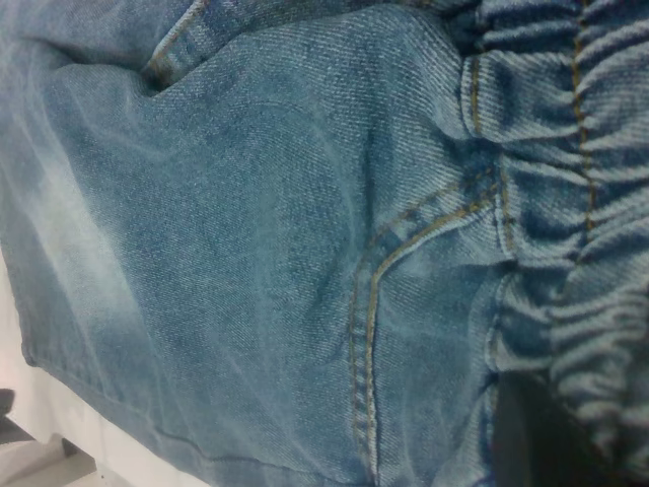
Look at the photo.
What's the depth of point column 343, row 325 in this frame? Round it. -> About 0.19 meters.
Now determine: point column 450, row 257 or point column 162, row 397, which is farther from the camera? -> Point column 162, row 397.
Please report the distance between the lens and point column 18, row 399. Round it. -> About 0.50 meters.
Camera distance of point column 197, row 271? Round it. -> About 0.25 meters.
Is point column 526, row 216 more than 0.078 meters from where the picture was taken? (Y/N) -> Y.
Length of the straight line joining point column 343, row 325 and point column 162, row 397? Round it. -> About 0.14 meters.
